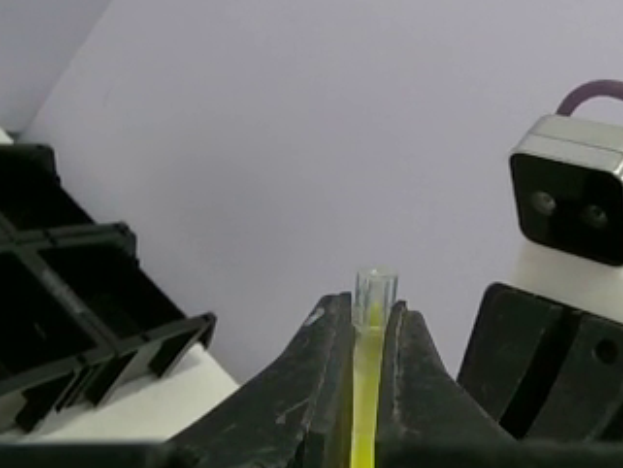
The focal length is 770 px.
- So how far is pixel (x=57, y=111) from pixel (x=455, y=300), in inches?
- About 20.1 inches.
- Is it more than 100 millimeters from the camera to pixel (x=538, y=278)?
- Yes.
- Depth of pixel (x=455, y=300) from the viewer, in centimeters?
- About 74.1 centimeters.
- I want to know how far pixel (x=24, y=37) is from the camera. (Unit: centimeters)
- About 83.2 centimeters.
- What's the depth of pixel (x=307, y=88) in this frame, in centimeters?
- About 79.1 centimeters.
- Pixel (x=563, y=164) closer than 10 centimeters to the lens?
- No.
